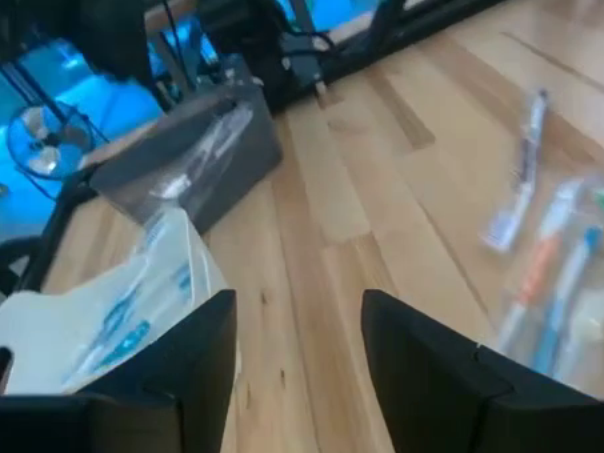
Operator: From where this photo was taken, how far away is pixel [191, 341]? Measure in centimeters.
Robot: 7.2 centimeters.
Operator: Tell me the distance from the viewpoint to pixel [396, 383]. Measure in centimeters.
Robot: 8.6 centimeters.
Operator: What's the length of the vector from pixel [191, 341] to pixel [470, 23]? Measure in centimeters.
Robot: 59.0 centimeters.
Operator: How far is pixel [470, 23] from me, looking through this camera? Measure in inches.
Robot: 21.6 inches.
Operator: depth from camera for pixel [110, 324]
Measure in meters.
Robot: 0.346 meters.
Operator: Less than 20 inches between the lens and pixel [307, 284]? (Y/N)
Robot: Y.
